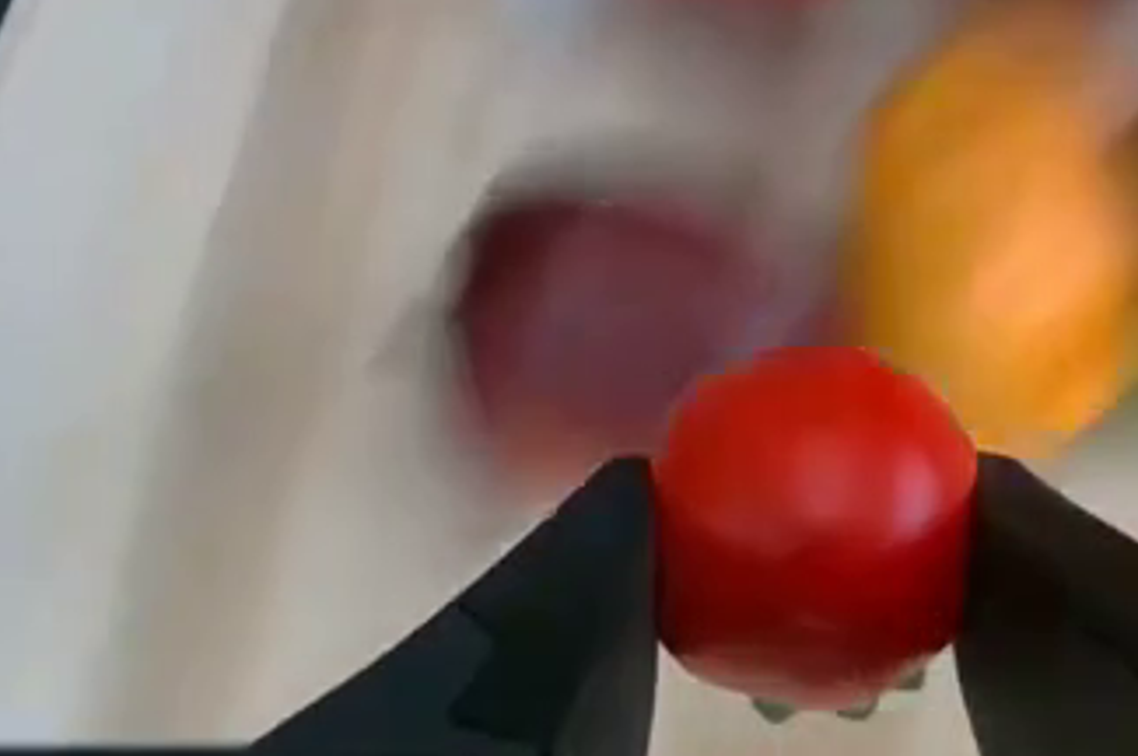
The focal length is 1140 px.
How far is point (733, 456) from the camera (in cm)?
9.7
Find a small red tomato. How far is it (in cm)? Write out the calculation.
Position in the image: (814, 467)
Opposite edges: (815, 348), (815, 708)
Apparent size = 708 - 348 = 360 px
Physical size: about 3.2 cm
Distance = focal length * physical size / apparent size = 1140 * 3.2 / 360 = 10.1 cm
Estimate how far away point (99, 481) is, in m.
0.231
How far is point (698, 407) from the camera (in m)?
0.104
